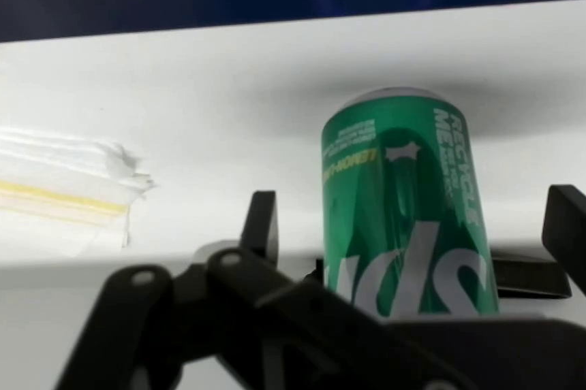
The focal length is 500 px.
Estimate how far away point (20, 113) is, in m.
0.191
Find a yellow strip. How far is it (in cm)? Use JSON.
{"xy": [0, 185], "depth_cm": 24.4}
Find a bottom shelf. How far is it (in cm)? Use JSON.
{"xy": [184, 74], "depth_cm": 17.0}
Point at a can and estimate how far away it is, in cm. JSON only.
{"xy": [398, 184], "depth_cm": 16.0}
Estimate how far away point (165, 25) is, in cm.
15.2
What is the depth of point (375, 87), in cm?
17.9
